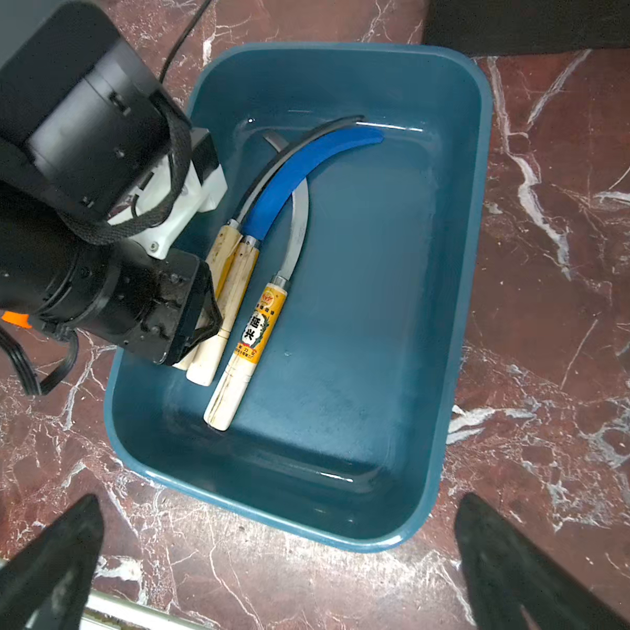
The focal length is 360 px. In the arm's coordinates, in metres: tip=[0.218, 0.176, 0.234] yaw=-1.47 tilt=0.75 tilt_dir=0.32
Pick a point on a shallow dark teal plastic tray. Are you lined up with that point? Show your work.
Shallow dark teal plastic tray: pixel (325, 462)
Spot straight below the gripper: (329, 445)
Error right in the image: about -0.003 m
Error up in the image: about -0.013 m
Image right, in the arm's axes = (cos(yaw), sin(yaw)) = (cos(-1.47), sin(-1.47)) = (0.101, -0.995)
Image up, in the arm's axes = (-sin(yaw), cos(yaw)) = (0.995, 0.101)
Move = error right * image right + error up * image up = -0.003 * (0.101, -0.995) + (-0.013) * (0.995, 0.101) = (-0.013, 0.002) m
Target = tip + move = (0.218, 0.176) + (-0.013, 0.002) = (0.205, 0.178) m
Distance to move = sqrt((-0.013)^2 + 0.002^2) = 0.013 m
Lined up (within 0.02 m)? 0.013 < 0.02, so yes
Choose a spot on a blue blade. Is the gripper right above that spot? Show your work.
Blue blade: pixel (339, 140)
Spot straight below the gripper: (329, 445)
Error right in the image: about 0.020 m
Error up in the image: about 0.267 m
Image right, in the arm's axes = (cos(yaw), sin(yaw)) = (cos(-1.47), sin(-1.47)) = (0.101, -0.995)
Image up, in the arm's axes = (-sin(yaw), cos(yaw)) = (0.995, 0.101)
Move = error right * image right + error up * image up = 0.020 * (0.101, -0.995) + 0.267 * (0.995, 0.101) = (0.268, 0.007) m
Target = tip + move = (0.218, 0.176) + (0.268, 0.007) = (0.486, 0.183) m
Distance to move = sqrt(0.268^2 + 0.007^2) = 0.268 m
Lined up (within 0.02 m)? 0.268 >= 0.02, so no
